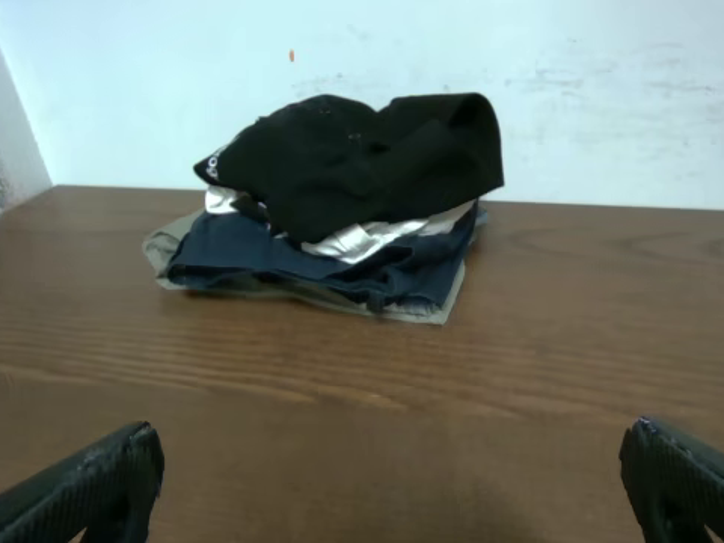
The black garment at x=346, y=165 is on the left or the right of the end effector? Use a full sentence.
Measured against the claw, the black garment at x=346, y=165 lies left.

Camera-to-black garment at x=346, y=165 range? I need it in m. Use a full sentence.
Measured from the camera, the black garment at x=346, y=165 is 0.379 metres away.

